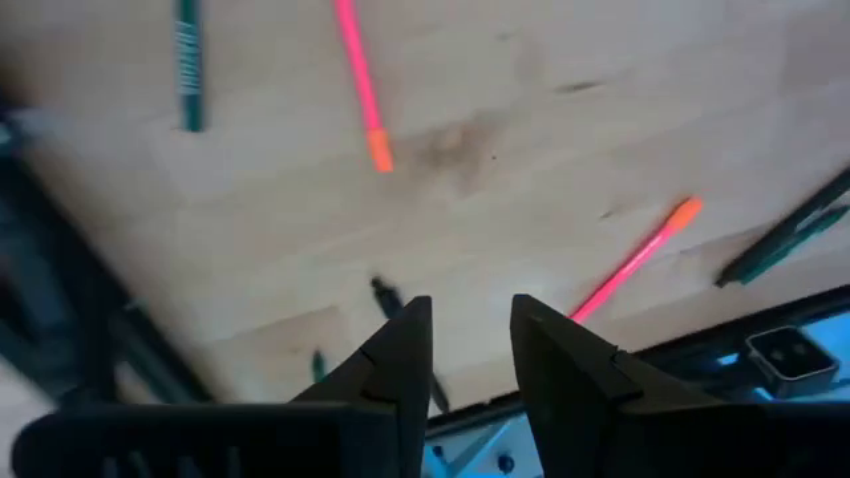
gap fingertips the pink pencil at pixel (373, 126) ... 6 inches.
